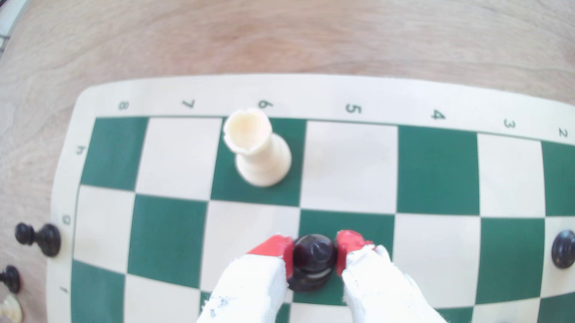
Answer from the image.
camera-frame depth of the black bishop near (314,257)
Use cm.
12 cm

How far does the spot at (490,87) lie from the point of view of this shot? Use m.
0.15 m

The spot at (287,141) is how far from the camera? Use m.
0.15 m

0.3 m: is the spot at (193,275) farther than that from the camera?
no

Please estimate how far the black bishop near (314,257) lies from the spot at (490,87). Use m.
0.12 m

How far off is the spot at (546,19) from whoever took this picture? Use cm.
16 cm

